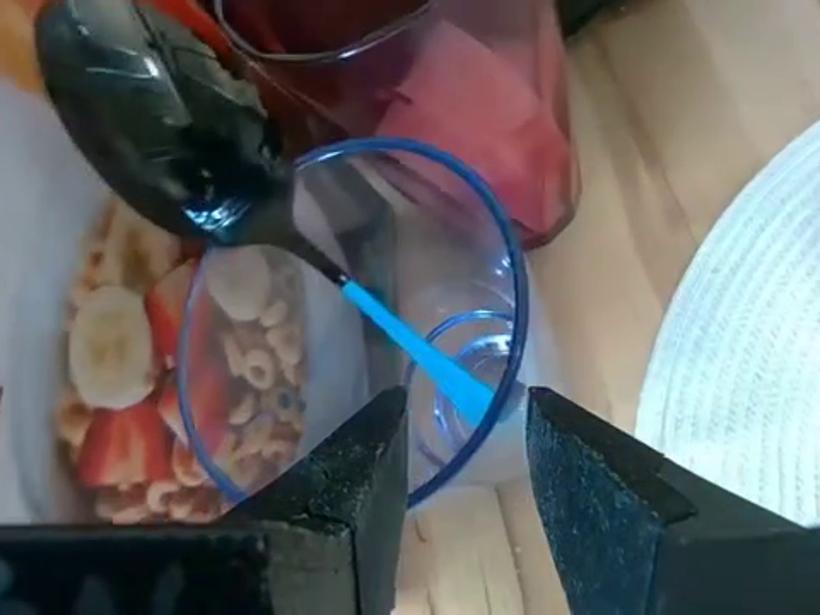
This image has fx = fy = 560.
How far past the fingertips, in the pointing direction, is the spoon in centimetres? 3
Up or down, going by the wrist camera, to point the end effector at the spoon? up
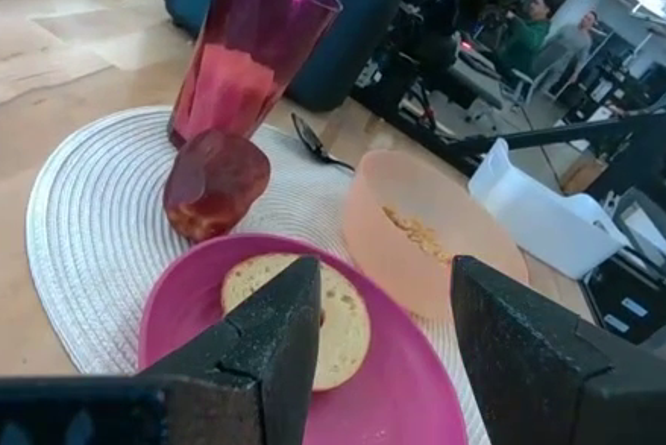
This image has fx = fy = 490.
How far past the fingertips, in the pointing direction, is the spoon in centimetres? 43
